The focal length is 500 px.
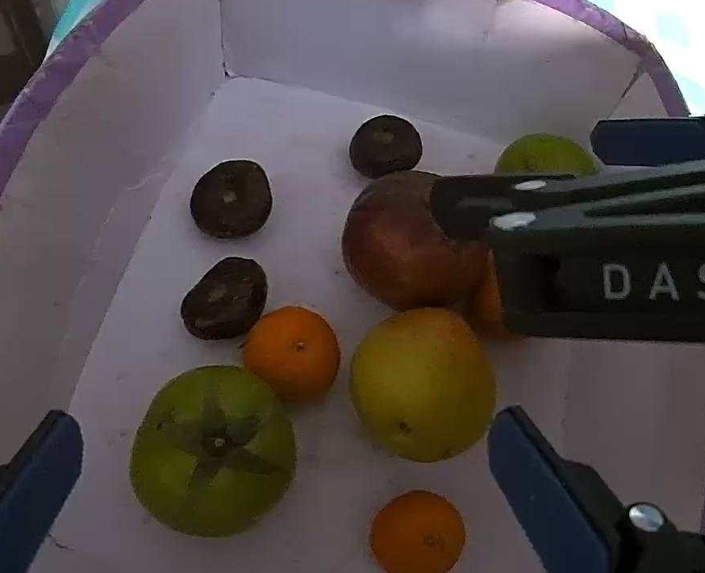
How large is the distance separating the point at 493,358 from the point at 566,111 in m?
0.156

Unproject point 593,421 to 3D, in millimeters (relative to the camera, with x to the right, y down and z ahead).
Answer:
(118, 65, 216)

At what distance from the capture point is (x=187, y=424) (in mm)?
160

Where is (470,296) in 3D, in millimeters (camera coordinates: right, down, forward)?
(57, 5, 237)

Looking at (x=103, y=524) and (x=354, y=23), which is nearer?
(x=103, y=524)

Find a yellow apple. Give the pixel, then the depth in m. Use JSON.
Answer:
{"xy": [423, 383], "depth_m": 0.181}

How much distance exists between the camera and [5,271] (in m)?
0.142

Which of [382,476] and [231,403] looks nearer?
[231,403]

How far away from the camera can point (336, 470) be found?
0.704ft

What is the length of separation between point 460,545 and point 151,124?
0.794ft

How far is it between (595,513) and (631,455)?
135mm

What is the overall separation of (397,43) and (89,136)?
0.180m

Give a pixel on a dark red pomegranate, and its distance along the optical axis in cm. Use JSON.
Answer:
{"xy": [402, 250], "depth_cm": 20.4}

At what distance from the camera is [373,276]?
0.213 metres

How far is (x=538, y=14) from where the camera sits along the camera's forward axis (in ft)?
0.747

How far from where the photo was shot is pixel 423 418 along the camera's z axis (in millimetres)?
180

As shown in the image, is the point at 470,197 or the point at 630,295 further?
the point at 470,197

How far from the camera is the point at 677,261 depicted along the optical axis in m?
0.068

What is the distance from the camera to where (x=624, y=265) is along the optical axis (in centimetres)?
7.5
